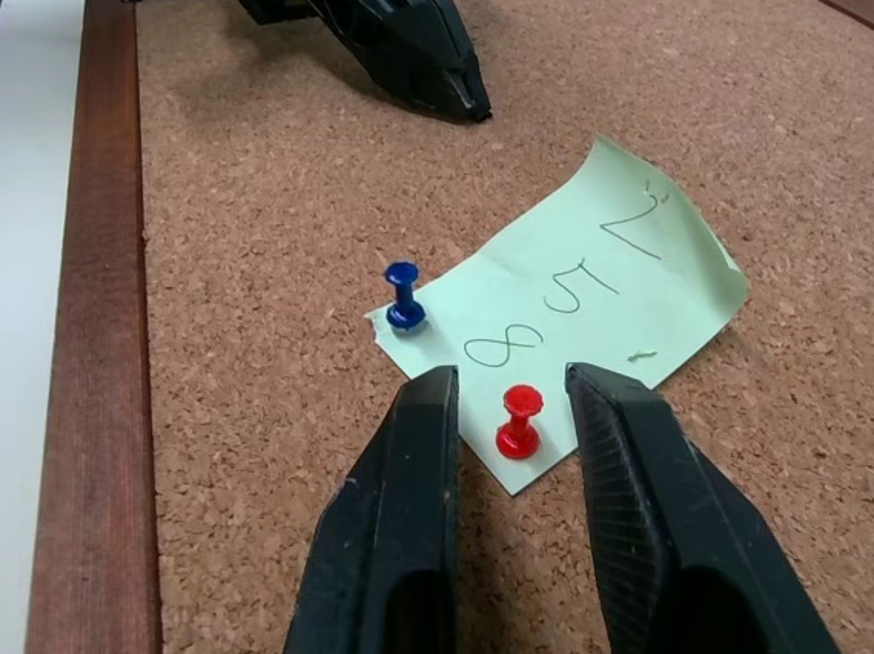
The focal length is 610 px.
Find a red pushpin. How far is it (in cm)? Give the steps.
Location: (518, 416)
Edges: (516, 459), (522, 384)
Span in the image = √((522 - 516)² + (459 - 384)²) = 75 px
Real span ≈ 1.3 cm
Distance = focal length × real span / span in the image = 610 × 1.3 / 75 = 10.6 cm
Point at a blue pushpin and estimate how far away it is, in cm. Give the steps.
Location: (403, 293)
Edges: (403, 261), (406, 330)
Span in the image = √((406 - 403)² + (330 - 261)²) = 69 px
Real span ≈ 1.4 cm
Distance = focal length × real span / span in the image = 610 × 1.4 / 69 = 12.4 cm
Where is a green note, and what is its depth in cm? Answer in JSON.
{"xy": [584, 304], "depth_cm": 13.2}
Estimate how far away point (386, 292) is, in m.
0.136
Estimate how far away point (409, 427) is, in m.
0.080
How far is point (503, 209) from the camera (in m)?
0.155
